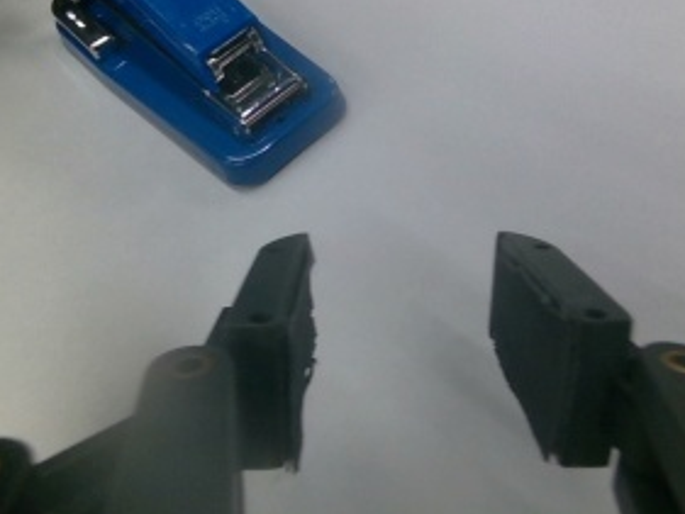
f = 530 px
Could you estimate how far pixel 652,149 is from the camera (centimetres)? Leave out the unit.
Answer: 15.1
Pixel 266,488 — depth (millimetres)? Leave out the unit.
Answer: 127
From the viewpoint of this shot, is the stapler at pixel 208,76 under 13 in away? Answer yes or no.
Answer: Yes
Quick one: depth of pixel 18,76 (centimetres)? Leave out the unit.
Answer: 21.5
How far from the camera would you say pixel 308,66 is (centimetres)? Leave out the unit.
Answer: 17.5
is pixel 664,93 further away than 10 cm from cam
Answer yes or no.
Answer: Yes
